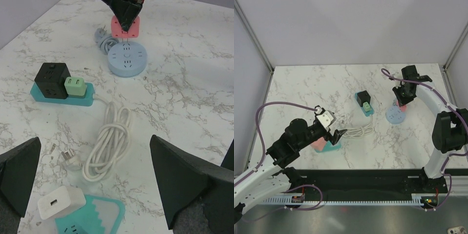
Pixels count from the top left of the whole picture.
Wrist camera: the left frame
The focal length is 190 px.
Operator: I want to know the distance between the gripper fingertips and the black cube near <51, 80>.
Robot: 288 mm.
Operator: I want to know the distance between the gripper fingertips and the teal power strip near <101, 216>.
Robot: 210 mm.
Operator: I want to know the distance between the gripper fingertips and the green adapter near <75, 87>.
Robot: 278 mm.
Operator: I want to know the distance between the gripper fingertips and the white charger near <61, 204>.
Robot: 175 mm.
